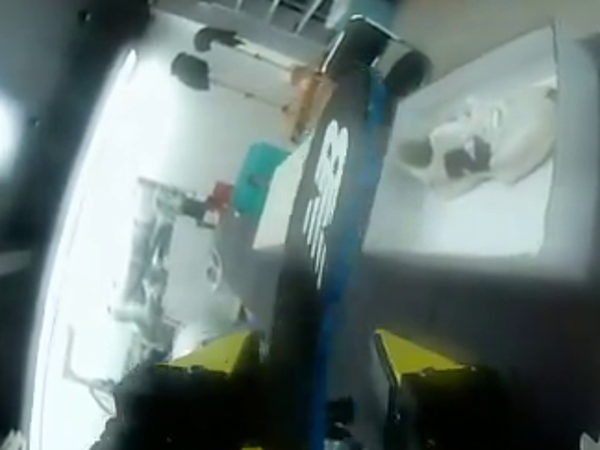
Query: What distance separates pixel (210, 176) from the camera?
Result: It's roughly 429.4 cm from the lens.
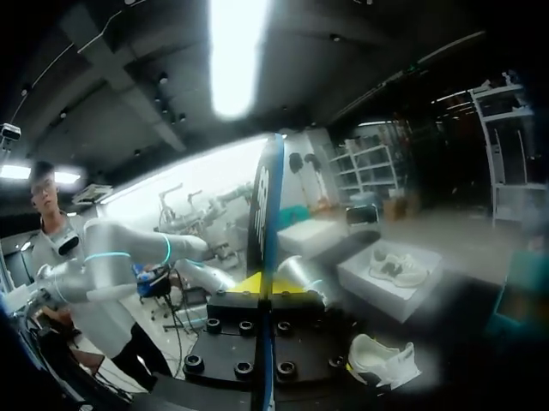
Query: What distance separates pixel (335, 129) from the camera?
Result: It's roughly 462.7 cm from the lens.
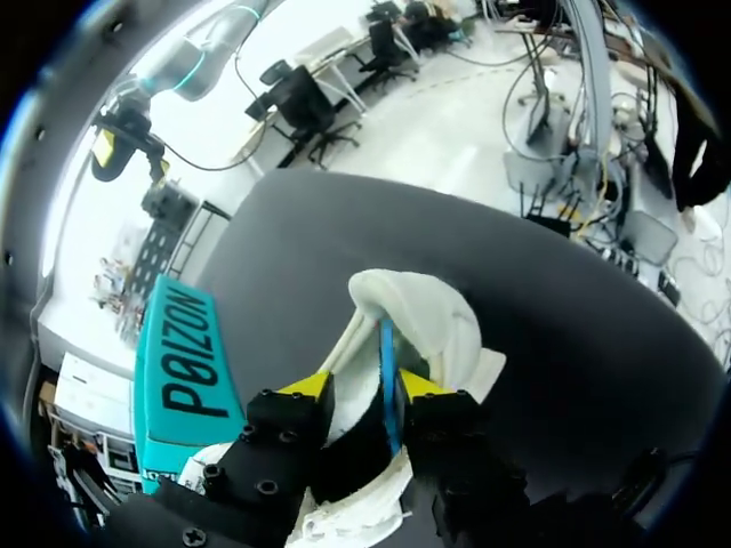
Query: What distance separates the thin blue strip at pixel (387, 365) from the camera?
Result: It's roughly 11.4 cm from the lens.
